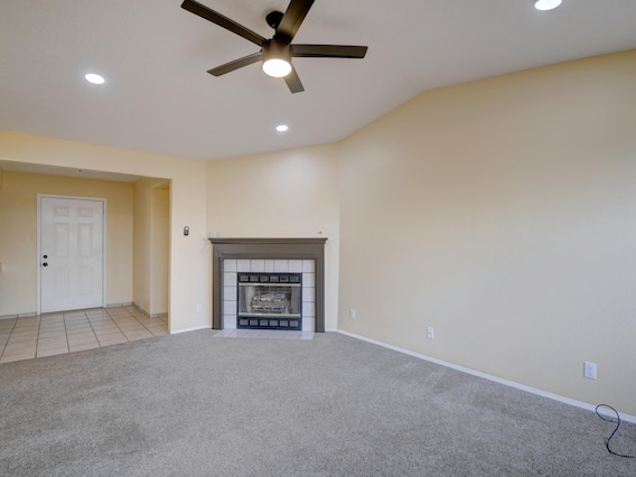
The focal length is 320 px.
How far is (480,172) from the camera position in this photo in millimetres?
3091

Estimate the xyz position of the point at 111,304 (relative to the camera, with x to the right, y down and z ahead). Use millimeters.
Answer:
(-4023, 1274, 6187)

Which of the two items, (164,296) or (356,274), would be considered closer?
(356,274)

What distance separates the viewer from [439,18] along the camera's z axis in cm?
211

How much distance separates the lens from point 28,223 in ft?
17.8

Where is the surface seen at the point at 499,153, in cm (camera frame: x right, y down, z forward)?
(167, -78, 296)

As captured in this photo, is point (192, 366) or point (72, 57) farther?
point (192, 366)

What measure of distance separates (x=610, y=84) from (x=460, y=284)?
1.98m

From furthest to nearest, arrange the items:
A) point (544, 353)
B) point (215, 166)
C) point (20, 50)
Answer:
point (215, 166) → point (544, 353) → point (20, 50)

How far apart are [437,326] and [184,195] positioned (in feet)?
12.8

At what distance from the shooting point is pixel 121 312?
577cm

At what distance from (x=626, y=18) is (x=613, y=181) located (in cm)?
108

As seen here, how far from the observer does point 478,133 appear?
3095 millimetres

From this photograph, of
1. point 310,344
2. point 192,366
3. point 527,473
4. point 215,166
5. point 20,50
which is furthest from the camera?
point 215,166

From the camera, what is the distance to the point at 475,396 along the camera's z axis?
8.89 ft

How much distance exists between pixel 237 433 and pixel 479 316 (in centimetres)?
237

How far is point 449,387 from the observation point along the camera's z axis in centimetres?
287

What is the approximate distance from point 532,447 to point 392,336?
185 cm

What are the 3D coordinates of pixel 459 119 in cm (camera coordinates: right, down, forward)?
(141, -119, 322)

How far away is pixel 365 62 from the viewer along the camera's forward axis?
2.60m

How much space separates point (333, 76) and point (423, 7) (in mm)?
932

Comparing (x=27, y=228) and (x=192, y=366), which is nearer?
(x=192, y=366)

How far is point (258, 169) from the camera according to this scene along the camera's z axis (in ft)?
15.9
